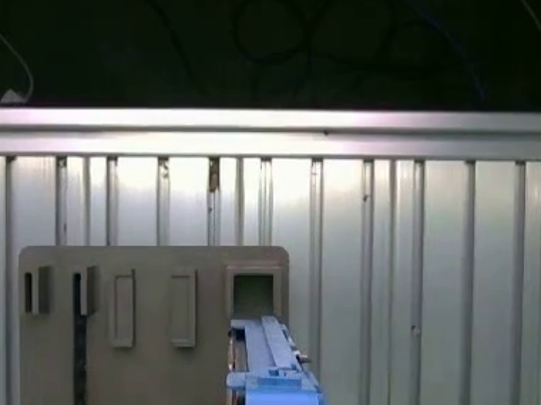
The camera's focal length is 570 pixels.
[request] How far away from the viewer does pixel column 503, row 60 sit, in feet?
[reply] 4.2 feet
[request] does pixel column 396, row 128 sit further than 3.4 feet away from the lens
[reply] nope
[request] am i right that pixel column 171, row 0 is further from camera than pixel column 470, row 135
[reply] yep
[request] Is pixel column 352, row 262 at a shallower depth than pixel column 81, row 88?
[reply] yep
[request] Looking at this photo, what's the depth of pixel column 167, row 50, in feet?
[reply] 4.1 feet
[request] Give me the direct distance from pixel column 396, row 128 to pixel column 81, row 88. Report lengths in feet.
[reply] 3.1 feet
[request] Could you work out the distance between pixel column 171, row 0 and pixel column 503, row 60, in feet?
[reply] 2.4 feet
